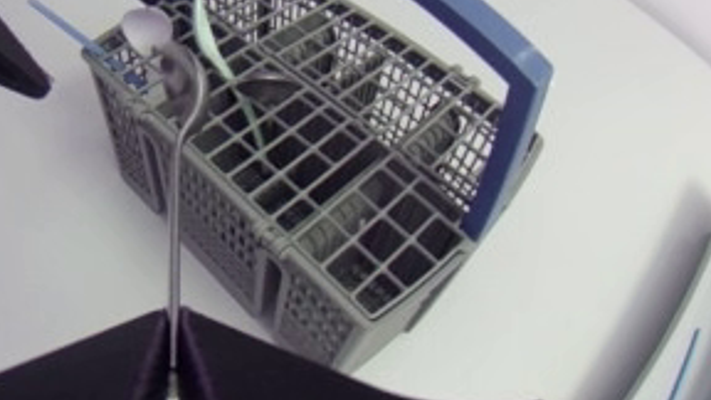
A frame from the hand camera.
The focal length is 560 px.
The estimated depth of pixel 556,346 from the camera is 0.361 metres.
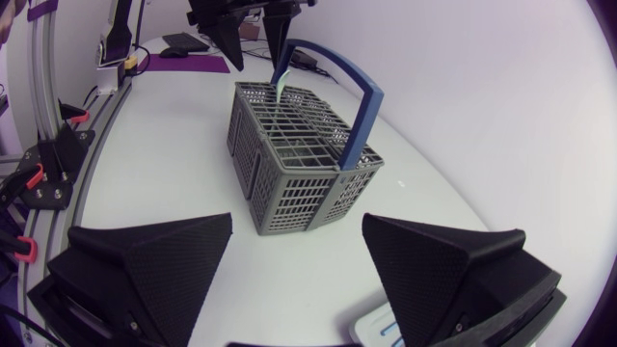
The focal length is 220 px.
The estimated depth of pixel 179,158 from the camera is 0.324 metres.
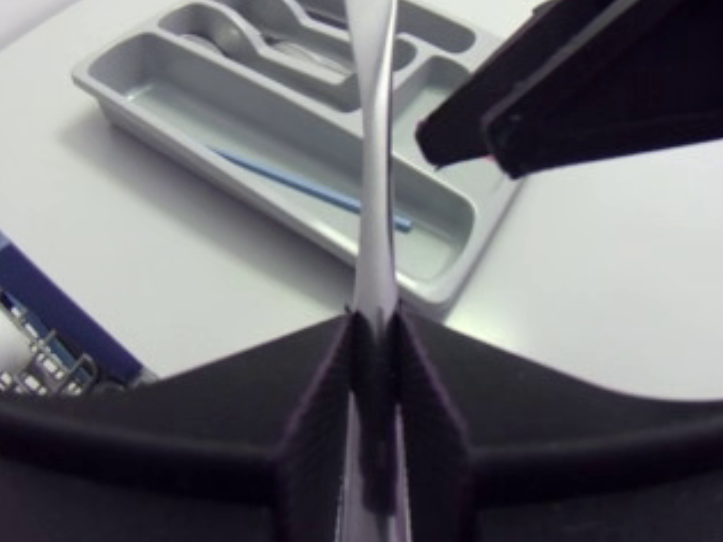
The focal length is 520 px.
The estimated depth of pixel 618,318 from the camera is 0.334 metres.
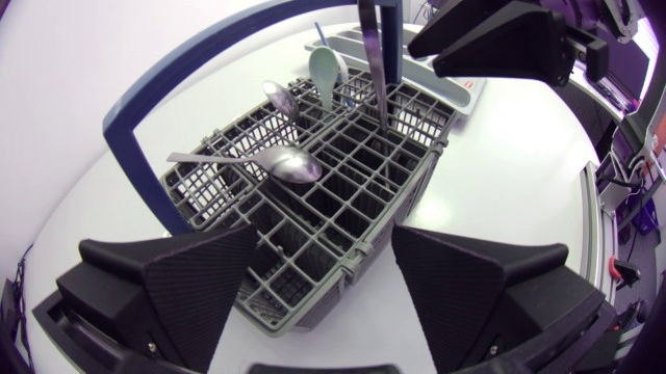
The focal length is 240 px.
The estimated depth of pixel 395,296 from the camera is 0.196 metres.
